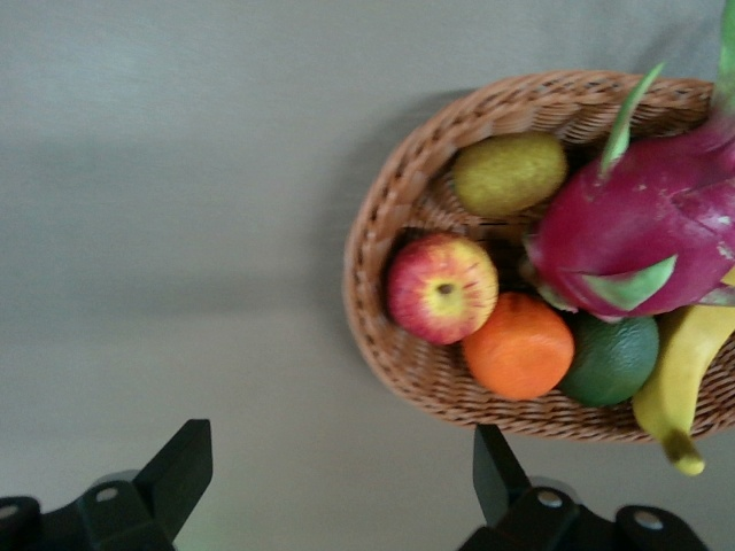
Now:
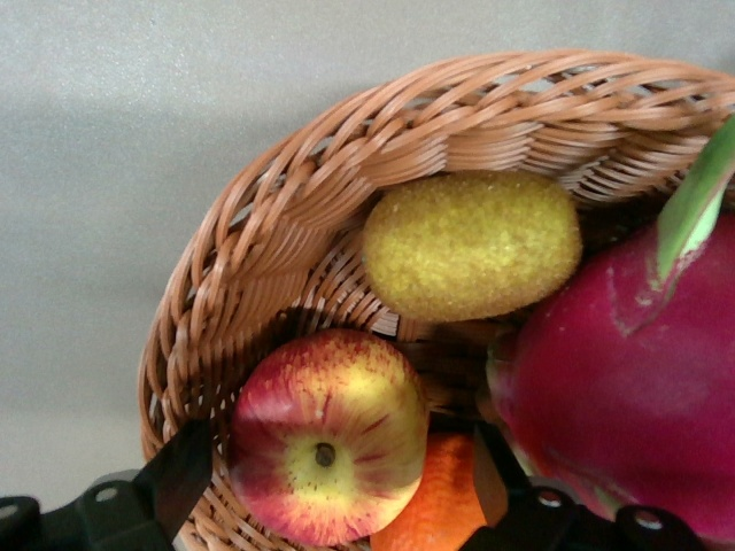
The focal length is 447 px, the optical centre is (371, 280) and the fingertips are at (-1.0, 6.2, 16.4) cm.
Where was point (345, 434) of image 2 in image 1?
[457, 274]
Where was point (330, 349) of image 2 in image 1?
[440, 236]
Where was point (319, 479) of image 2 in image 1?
[444, 301]
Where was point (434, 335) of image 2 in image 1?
[489, 236]
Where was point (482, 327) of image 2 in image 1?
[519, 223]
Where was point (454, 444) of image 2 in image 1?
[508, 294]
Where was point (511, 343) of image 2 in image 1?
[536, 225]
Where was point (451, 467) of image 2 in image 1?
[509, 303]
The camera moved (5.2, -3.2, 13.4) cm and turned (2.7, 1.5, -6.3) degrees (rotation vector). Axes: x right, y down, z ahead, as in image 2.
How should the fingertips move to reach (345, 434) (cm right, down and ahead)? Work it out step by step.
Same point in image 1: (457, 274)
Lens distortion: small
With the camera's turn undone = (457, 274) rotated by (-2.7, -1.5, 6.3) degrees = (444, 304)
Parallax in y = 304 − 434 = -130 px
Pixels from centre = 304 − 280 = 24 px
Depth = (focal length × move down − pixels from centre × move ahead) ÷ parallax = (447 × (-3.2) − 24 × 13.4) ÷ (-130) = (-1430.4 − 321.6) ÷ (-130) = -1752 ÷ (-130) = 13.5 cm
Right of the camera = (x − centre x) × depth ÷ focal length = (345 − 371) × 13.5 ÷ 447 = -0.8 cm
Down from the camera = (y − centre y) × depth ÷ focal length = (434 − 280) × 13.5 ÷ 447 = 4.7 cm
From the fingertips = (right, down, depth) − fingertips = (-0.8, 4.7, 13.5) − (-1.0, 6.2, 16.4) = (0.2, -1.5, -2.9) cm
Is that point where the fingertips would close? maybe
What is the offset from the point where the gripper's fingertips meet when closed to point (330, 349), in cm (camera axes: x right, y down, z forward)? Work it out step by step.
Same point in image 1: (440, 236)
Lens distortion: small
With the camera's turn undone = (440, 236) rotated by (-2.7, -1.5, 6.3) degrees = (431, 264)
Parallax in x = 431 − 330 = 101 px
Pixels from centre = 431 − 371 = 60 px
Depth = (focal length × move right − pixels from centre × move ahead) ÷ parallax = (447 × 5.2 − 60 × 13.4) ÷ 101 = (2324.4 − 804) ÷ 101 = 1520.4 ÷ 101 = 15.1 cm
Right of the camera = (x − centre x) × depth ÷ focal length = (330 − 371) × 15.1 ÷ 447 = -1.4 cm
Down from the camera = (y − centre y) × depth ÷ focal length = (349 − 280) × 15.1 ÷ 447 = 2.3 cm
From the fingertips = (right, down, depth) − fingertips = (-1.4, 2.3, 15.1) − (-1.0, 6.2, 16.4) = (-0.4, -3.9, -1.3) cm
Is that point where the fingertips would close? no
